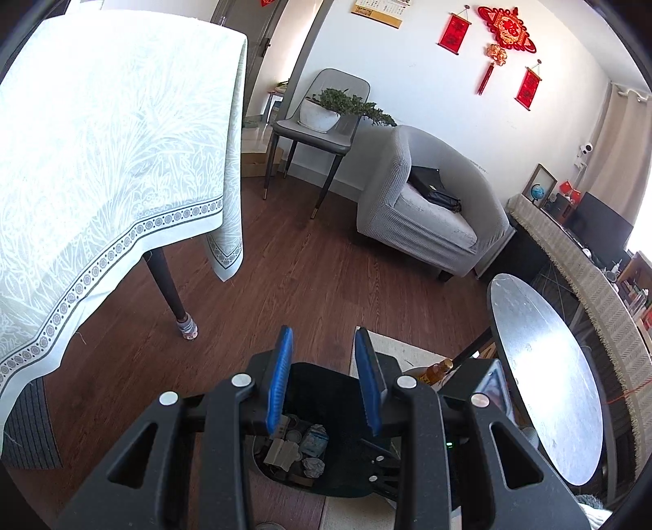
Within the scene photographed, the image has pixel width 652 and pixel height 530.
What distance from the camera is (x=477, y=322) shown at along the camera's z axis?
118.9 cm

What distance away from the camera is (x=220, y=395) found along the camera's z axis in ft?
0.231

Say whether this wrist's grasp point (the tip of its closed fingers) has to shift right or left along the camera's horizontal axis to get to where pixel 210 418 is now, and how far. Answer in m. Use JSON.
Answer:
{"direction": "left", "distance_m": 0.034}

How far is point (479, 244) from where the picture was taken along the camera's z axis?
3.577ft

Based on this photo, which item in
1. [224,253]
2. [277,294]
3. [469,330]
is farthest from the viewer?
[469,330]

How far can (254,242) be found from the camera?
104.7cm

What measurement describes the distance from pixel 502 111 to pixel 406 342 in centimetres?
159.8

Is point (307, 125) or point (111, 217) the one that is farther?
point (307, 125)

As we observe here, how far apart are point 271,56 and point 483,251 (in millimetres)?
2722

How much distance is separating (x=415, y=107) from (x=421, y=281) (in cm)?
108.3

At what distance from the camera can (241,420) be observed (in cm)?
6.5

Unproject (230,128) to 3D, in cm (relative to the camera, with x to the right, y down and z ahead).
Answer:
(-13.0, -19.7, 29.2)

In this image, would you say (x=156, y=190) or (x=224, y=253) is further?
(x=224, y=253)

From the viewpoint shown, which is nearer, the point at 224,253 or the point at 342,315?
the point at 224,253

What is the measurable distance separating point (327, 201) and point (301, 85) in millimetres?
821

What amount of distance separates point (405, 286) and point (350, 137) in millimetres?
893

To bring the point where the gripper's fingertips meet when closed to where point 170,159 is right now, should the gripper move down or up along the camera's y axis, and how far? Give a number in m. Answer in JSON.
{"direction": "up", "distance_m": 0.160}

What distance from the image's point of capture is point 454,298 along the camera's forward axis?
1281 mm

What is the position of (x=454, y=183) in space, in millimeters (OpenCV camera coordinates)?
(795, -525, 1306)

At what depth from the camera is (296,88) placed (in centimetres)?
131.9

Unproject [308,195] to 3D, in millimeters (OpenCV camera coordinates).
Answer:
(-97, -474, 1556)

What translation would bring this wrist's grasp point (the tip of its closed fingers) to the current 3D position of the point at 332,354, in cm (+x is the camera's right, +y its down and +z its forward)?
(2.7, 23.7, 64.5)

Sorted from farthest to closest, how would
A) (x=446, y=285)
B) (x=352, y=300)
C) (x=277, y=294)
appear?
(x=446, y=285), (x=352, y=300), (x=277, y=294)

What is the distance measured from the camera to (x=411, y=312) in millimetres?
1058

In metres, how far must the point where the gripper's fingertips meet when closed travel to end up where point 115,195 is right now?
0.234

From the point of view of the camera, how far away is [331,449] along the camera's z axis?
1.677 ft

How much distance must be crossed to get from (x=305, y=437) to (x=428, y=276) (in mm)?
1109
